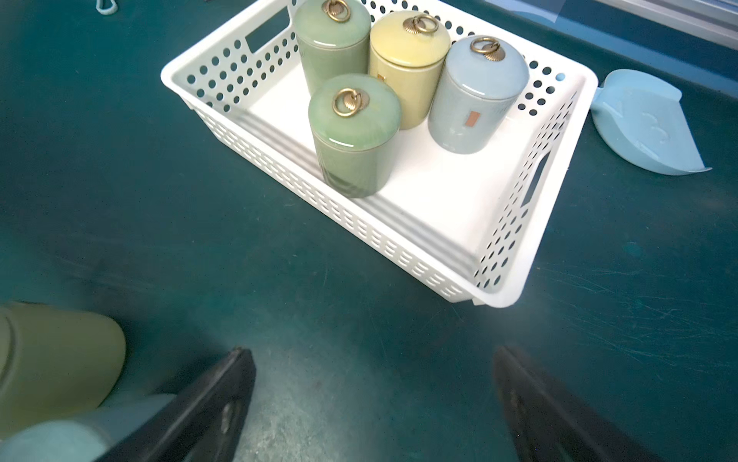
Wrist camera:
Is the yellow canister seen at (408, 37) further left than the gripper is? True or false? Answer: False
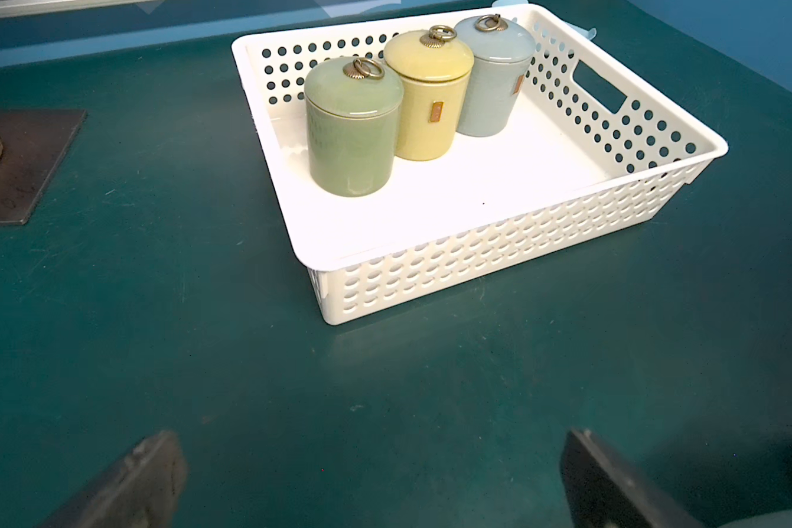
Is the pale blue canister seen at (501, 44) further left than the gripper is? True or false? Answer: False
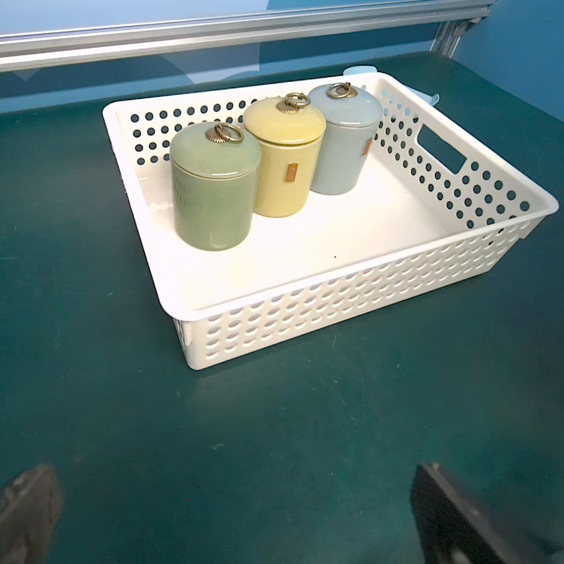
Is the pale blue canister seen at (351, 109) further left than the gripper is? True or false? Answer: False
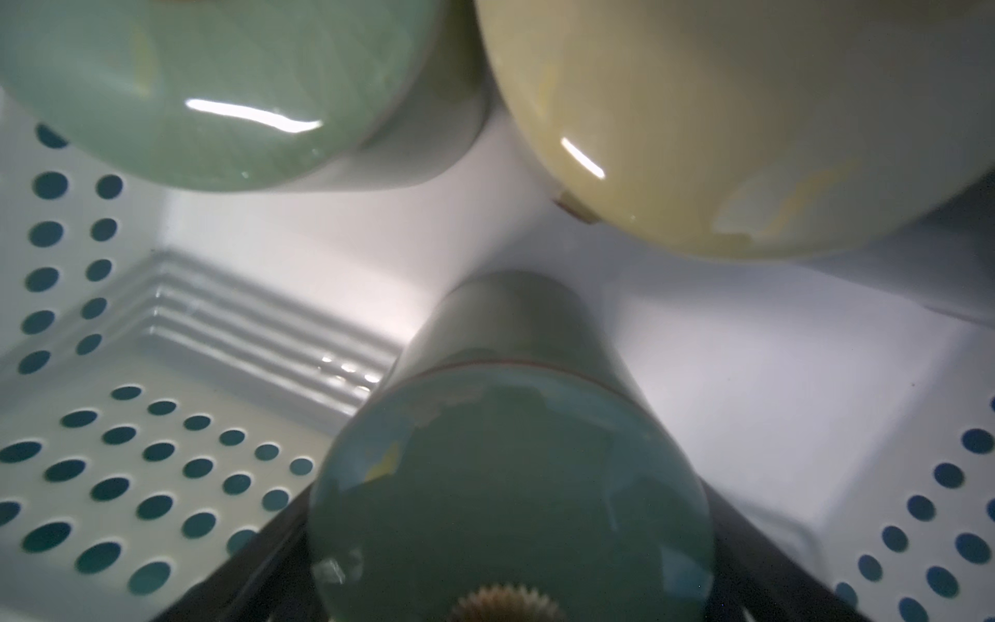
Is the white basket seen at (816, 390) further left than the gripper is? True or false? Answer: False
